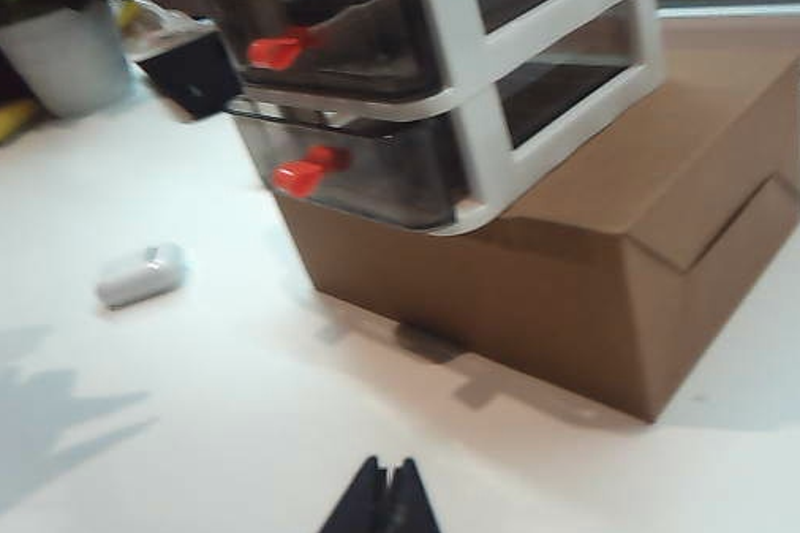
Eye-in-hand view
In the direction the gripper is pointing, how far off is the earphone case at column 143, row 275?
About 12.6 in
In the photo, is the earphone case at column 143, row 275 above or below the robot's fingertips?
Above
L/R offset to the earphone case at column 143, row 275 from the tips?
Left 8.2 in
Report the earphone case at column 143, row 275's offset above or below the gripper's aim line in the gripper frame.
Down 8.2 in
